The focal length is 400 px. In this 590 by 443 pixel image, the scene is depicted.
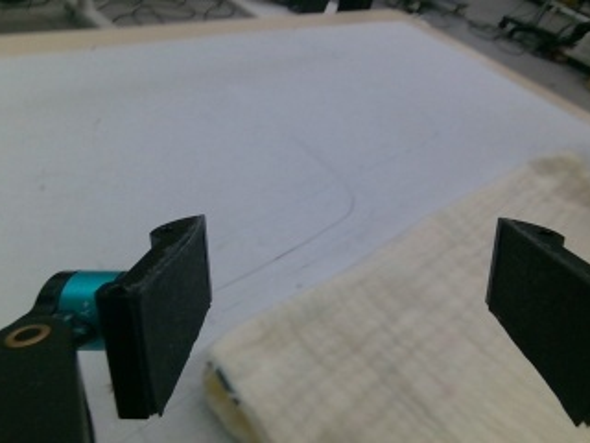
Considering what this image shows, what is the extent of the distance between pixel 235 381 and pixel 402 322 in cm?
8.5

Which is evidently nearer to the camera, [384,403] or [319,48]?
[384,403]

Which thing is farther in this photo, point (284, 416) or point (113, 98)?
point (113, 98)

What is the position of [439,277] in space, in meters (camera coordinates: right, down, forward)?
(0.075, 0.029, 0.205)

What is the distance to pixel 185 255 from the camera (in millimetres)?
87

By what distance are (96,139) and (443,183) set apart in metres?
0.223

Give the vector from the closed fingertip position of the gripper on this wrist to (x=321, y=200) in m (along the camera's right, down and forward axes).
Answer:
(0.002, -0.020, 0.124)

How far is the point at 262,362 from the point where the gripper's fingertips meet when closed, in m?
0.059

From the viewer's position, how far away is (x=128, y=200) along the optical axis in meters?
0.206

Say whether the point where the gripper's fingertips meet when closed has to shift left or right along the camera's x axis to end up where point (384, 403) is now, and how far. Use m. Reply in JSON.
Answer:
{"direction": "right", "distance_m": 0.022}

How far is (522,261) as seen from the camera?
0.087 meters

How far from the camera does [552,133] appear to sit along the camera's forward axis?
0.374 meters

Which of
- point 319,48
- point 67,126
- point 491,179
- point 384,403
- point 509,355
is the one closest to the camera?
point 384,403

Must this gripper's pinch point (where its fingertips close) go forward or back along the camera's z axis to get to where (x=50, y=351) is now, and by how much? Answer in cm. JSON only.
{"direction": "back", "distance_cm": 5.3}

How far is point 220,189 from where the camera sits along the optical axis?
0.226 metres

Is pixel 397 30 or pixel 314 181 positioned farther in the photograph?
pixel 397 30

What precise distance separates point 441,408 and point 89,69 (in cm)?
30.0

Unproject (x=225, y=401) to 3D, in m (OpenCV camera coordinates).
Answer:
(-0.023, 0.060, 0.135)

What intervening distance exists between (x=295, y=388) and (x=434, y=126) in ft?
0.859

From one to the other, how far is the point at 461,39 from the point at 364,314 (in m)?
3.057

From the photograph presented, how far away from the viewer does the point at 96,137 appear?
235mm

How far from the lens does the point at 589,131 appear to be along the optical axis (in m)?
0.400

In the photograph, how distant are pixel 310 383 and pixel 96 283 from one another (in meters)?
0.096

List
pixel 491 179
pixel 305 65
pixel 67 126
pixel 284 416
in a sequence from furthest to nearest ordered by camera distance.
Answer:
pixel 305 65 > pixel 491 179 > pixel 67 126 > pixel 284 416

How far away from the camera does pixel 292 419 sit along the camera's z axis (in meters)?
0.137

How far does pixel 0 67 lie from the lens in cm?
26.3

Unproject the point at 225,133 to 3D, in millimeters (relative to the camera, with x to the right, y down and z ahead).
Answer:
(-45, -57, 263)
